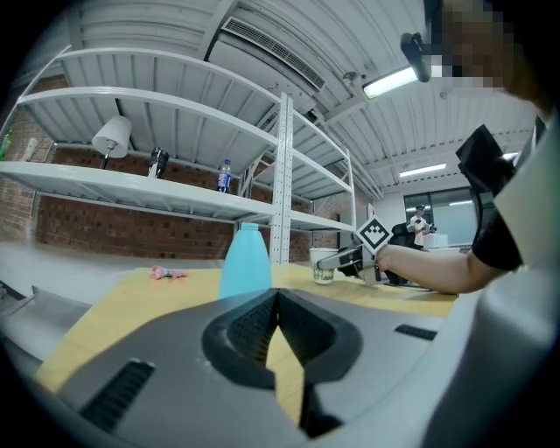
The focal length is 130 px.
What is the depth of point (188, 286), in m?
0.245
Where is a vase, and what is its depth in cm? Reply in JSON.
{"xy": [245, 261], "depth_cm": 16.7}
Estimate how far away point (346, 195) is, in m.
2.772
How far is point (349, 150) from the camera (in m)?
2.548
